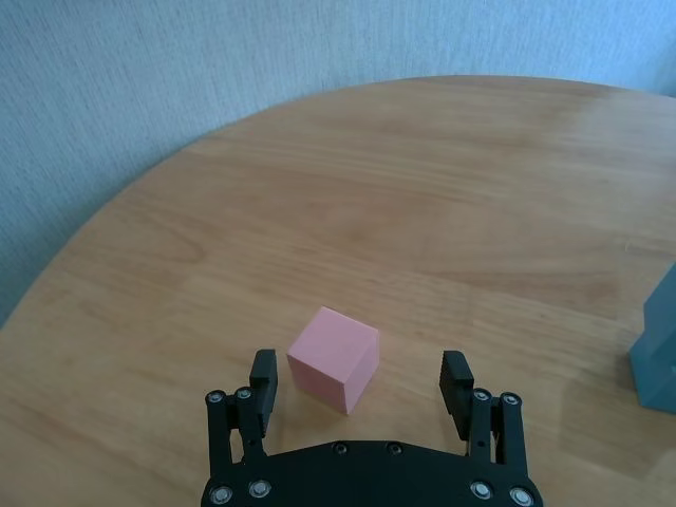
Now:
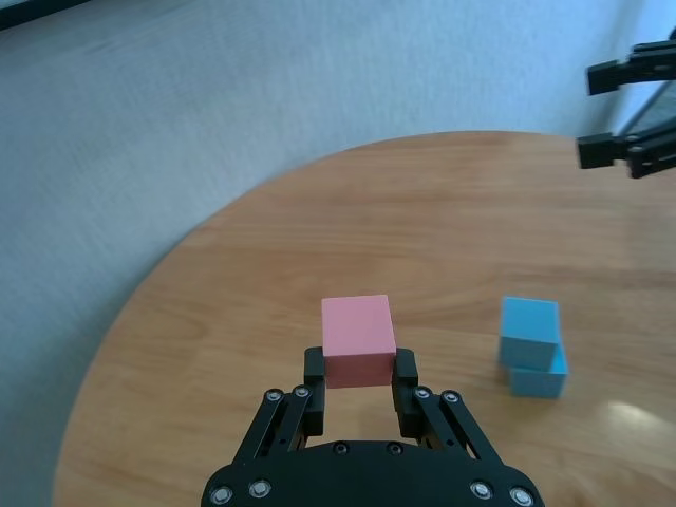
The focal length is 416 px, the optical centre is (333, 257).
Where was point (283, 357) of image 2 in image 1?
[306, 303]
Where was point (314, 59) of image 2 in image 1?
out of view
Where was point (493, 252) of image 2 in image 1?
[599, 216]
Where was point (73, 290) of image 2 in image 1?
[36, 178]
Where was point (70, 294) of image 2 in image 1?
[32, 182]
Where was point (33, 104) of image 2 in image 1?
out of view
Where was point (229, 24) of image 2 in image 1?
out of view
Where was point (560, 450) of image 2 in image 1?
out of view
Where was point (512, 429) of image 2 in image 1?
[651, 458]
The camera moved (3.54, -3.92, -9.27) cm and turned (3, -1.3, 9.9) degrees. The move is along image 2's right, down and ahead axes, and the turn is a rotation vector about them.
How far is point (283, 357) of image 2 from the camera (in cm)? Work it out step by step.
Match in image 1: (306, 303)
Lens distortion: small
Without the rotation = (306, 303) rotated by (-3, 1.3, -9.9) degrees = (326, 328)
Parallax in x = 326 - 283 = 43 px
Pixels from centre = 326 - 333 = -7 px
Depth = (focal length * move right - pixels from centre * move ahead) / parallax = (416 * 3.54 - (-7) * (-9.27)) / 43 = (1472.64 - 64.89) / 43 = 1407.75 / 43 = 32.7 cm
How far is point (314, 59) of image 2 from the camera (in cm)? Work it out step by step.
Match in image 1: out of view, so can't triangulate
Depth by eye: about 52.2 cm
